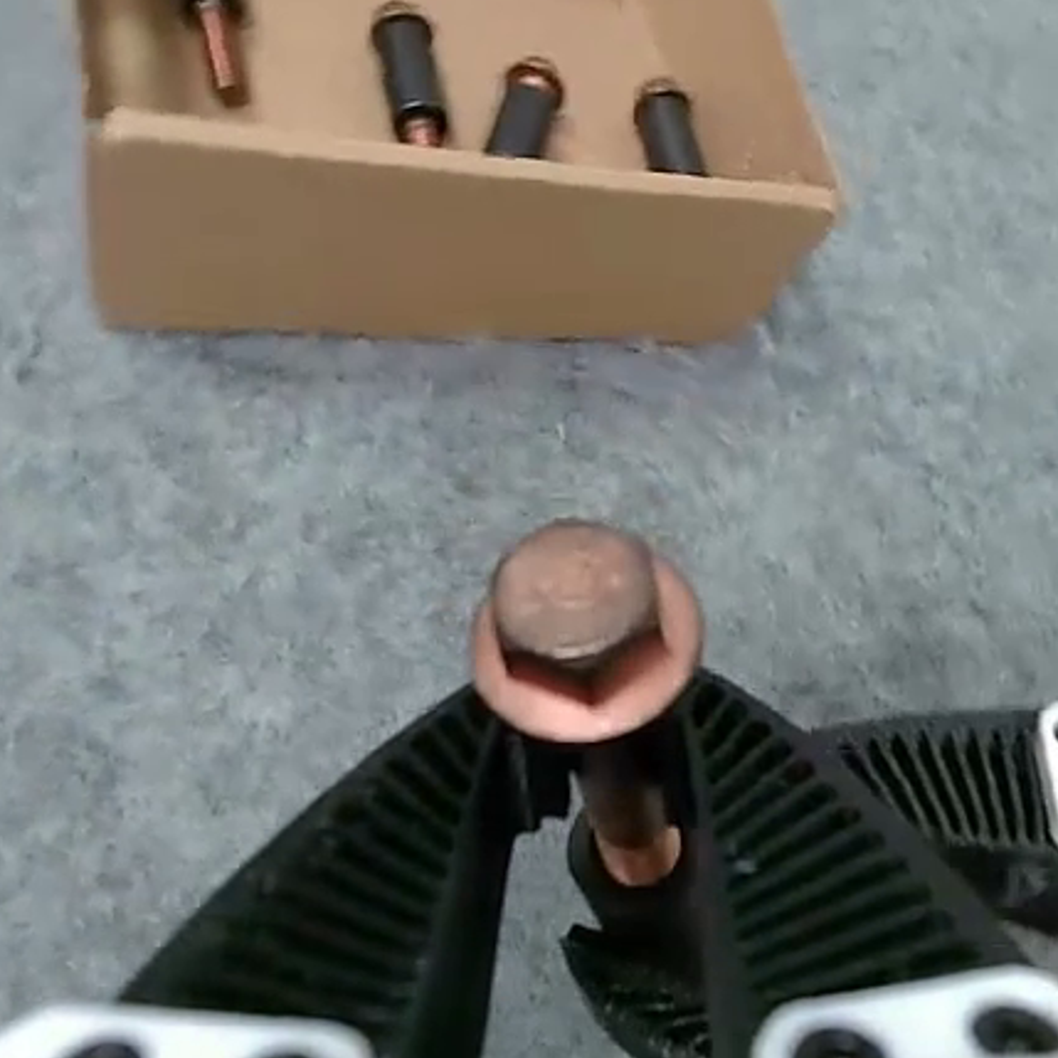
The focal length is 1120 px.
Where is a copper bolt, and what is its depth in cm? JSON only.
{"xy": [588, 637], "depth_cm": 10.7}
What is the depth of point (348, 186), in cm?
24.3
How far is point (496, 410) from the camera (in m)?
0.312
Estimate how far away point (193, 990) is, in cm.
8.3
